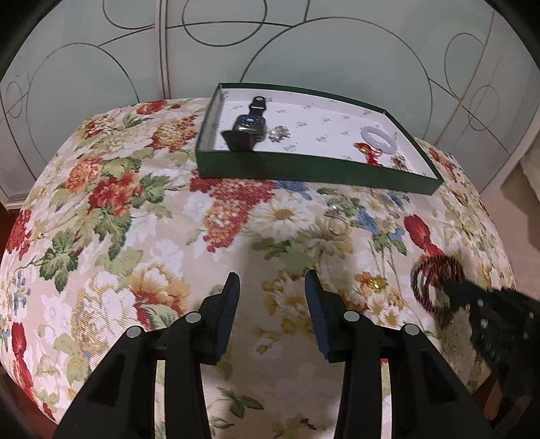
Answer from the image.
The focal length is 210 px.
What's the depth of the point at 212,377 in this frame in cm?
Approximately 10.5 centimetres.
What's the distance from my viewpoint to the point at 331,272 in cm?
Approximately 16.0 centimetres.
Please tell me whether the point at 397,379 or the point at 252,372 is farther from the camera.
The point at 252,372.
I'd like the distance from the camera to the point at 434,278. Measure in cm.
Approximately 16.9 centimetres.
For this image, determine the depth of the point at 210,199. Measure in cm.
Approximately 18.3 centimetres.
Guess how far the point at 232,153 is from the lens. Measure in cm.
Approximately 17.3 centimetres.
